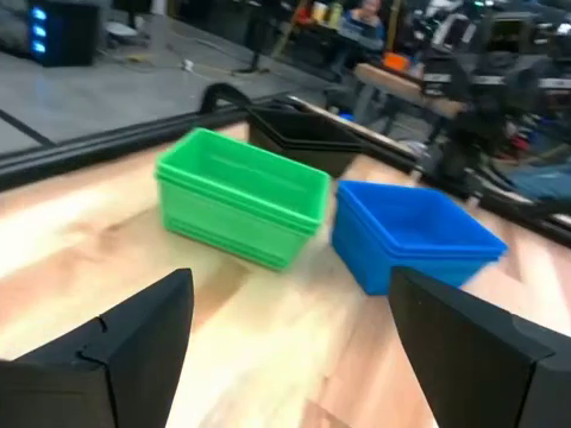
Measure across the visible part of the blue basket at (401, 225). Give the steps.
Physical size ≈ 16.0 cm
Edge pixels: (332, 234), (502, 253)
Apparent size = √((502 − 332)² + (253 − 234)²) = 171 px
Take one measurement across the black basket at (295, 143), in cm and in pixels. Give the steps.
Physical size ≈ 16.1 cm
Edge pixels: (250, 114), (354, 157)
Apparent size = √((354 − 250)² + (157 − 114)²) = 113 px
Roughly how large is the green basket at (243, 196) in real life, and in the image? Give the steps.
Physical size ≈ 14.7 cm
Edge pixels: (157, 168), (318, 227)
Apparent size = √((318 − 157)² + (227 − 168)²) = 171 px
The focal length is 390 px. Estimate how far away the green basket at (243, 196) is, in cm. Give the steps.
Depth = focal length × physical size / apparent size = 390 × 14.7 / 171 = 33.5 cm
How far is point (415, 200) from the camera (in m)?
0.447
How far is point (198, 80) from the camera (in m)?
3.991
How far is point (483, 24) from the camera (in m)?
0.499
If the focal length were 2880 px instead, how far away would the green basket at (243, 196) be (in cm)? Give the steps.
Depth = focal length × physical size / apparent size = 2880 × 14.7 / 171 = 247.6 cm
